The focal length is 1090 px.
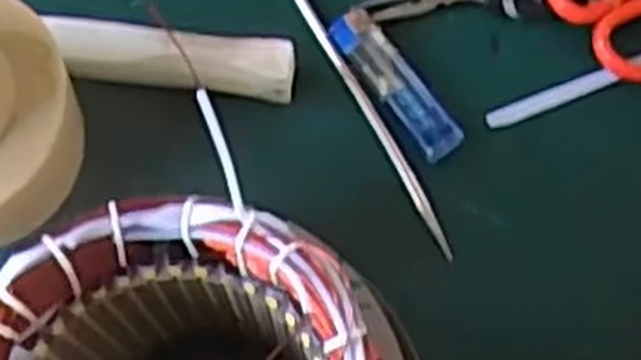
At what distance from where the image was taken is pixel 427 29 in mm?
559

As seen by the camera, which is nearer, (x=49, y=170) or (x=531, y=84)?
(x=49, y=170)

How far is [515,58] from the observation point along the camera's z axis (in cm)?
55.2

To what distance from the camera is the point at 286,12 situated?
55.6 centimetres

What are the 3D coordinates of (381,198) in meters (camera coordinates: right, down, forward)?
(0.030, 0.009, 0.535)

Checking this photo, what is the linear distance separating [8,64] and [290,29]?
0.152m

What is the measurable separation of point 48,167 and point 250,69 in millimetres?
109

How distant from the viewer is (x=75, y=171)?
505 mm

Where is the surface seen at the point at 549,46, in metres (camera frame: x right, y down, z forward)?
(0.116, -0.067, 0.551)

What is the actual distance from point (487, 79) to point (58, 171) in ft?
0.709

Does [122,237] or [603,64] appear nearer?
[122,237]

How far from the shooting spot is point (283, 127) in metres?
0.546

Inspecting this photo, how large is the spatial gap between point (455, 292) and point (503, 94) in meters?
0.104

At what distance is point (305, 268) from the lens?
351 millimetres

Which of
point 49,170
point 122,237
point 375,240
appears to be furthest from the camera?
point 375,240

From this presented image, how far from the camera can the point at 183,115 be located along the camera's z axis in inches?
20.96

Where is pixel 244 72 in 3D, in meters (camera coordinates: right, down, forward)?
(-0.036, -0.052, 0.524)

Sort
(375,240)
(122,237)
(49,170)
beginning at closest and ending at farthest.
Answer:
(122,237)
(49,170)
(375,240)

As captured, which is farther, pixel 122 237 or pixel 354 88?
pixel 354 88

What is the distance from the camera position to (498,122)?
0.545 metres

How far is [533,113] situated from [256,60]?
0.461 feet

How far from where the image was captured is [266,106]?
54.7cm

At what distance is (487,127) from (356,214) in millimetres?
80
